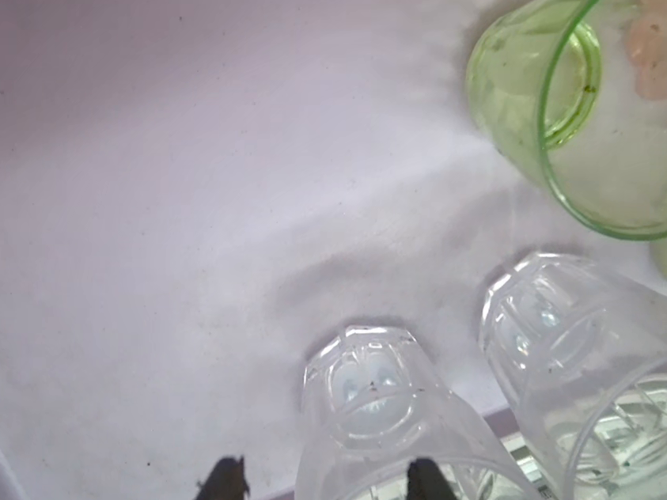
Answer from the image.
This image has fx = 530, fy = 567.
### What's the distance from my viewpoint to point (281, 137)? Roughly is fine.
Approximately 8 inches.

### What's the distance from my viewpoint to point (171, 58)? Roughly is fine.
Approximately 8 inches.

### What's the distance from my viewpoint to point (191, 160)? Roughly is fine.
Approximately 8 inches.

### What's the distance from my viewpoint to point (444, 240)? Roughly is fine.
Approximately 9 inches.

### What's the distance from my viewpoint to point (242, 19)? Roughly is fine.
Approximately 7 inches.

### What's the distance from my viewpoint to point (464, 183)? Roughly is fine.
Approximately 9 inches.

